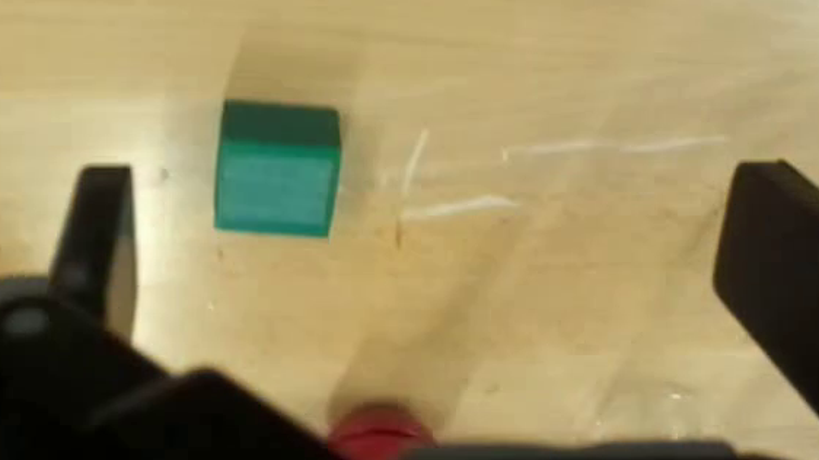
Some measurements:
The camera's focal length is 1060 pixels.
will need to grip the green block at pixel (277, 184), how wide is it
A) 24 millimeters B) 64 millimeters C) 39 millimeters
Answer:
C
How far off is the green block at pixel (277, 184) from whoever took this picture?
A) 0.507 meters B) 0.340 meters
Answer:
B
